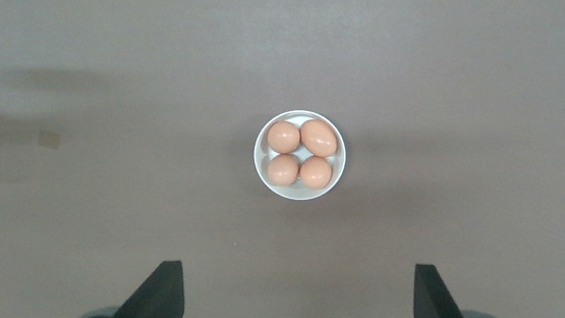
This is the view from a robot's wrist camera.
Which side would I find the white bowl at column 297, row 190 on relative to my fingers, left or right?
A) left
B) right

A) left

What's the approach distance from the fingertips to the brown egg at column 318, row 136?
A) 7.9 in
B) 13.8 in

B) 13.8 in

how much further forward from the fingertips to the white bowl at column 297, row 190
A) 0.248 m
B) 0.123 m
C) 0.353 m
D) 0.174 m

C) 0.353 m

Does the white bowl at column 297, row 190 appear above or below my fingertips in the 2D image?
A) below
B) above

B) above

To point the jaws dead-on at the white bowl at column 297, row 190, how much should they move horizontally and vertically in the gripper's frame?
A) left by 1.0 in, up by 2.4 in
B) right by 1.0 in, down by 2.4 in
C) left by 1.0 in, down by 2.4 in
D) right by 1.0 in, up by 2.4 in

C) left by 1.0 in, down by 2.4 in

